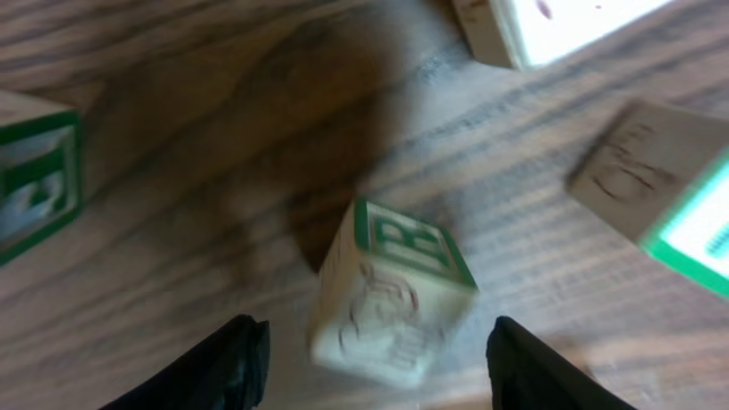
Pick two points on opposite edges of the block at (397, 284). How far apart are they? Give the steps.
True span ≈ 4.1 cm
Opposite edges: (364, 376), (421, 221)
Span in the image = sqrt((421 - 364)^2 + (376 - 221)^2) = 165 px
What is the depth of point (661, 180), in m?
0.077
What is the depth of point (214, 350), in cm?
7.3
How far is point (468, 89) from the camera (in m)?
0.091
